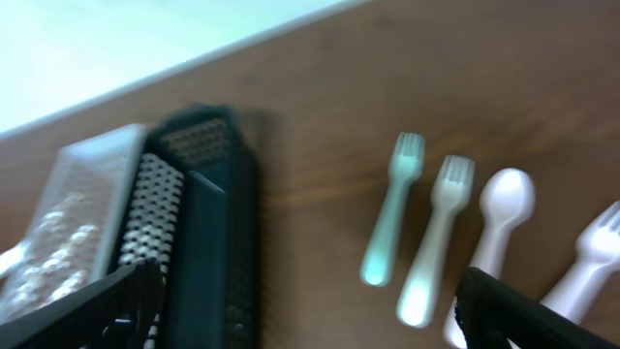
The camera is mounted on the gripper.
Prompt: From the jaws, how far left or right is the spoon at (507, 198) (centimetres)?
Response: In the left-right direction, the spoon at (507, 198) is displaced from the claw by 17.6 centimetres right.

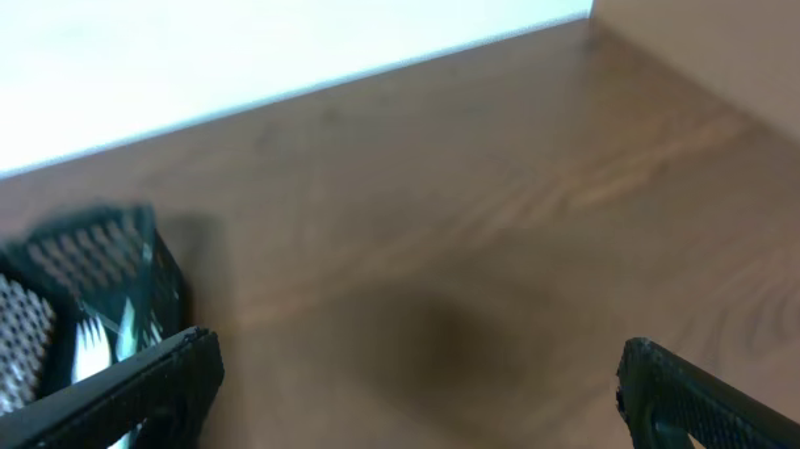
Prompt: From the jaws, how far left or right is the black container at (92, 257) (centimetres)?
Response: In the left-right direction, the black container at (92, 257) is displaced from the claw by 27.8 centimetres left.

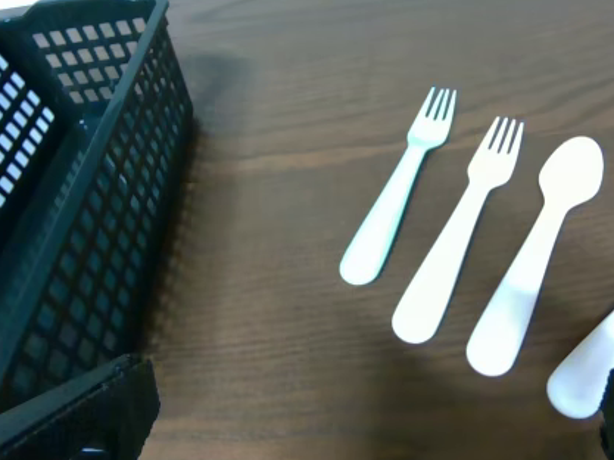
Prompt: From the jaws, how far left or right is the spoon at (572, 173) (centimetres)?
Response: In the left-right direction, the spoon at (572, 173) is displaced from the claw by 11.6 centimetres right.

